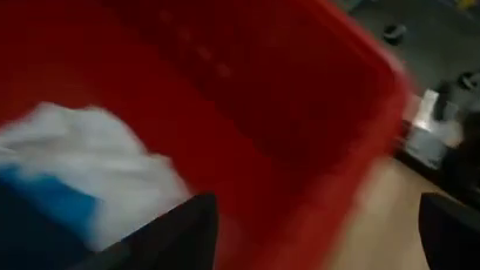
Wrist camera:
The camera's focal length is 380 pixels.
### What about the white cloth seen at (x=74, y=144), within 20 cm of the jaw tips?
no

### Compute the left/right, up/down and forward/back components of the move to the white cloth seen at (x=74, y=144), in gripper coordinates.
20.2 cm left, then 5.5 cm down, then 21.3 cm forward

